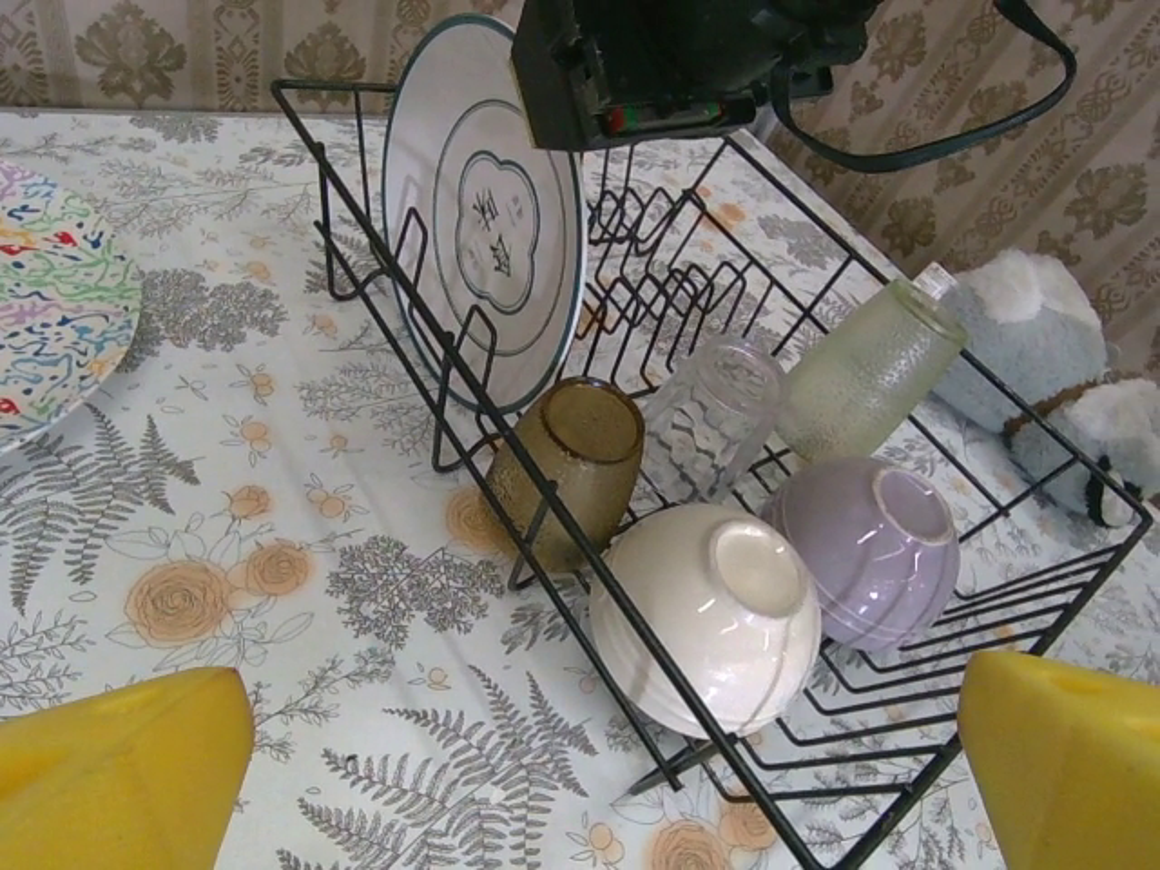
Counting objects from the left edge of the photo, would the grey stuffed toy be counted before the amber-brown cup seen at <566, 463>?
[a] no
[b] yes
a

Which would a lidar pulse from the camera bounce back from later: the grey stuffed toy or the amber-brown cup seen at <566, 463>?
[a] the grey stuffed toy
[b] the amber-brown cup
a

